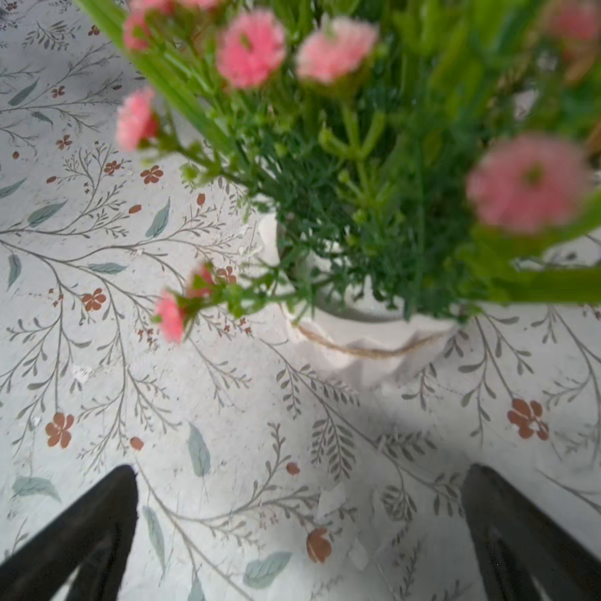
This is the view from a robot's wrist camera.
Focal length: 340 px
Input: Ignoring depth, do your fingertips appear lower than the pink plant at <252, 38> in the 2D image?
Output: yes
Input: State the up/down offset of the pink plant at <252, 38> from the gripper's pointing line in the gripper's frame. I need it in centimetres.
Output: 9.8 up
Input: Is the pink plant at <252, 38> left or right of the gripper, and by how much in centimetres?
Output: 0.9 to the left
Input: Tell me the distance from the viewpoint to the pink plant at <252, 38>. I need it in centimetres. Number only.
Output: 5.2
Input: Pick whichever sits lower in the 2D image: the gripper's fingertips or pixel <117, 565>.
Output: pixel <117, 565>
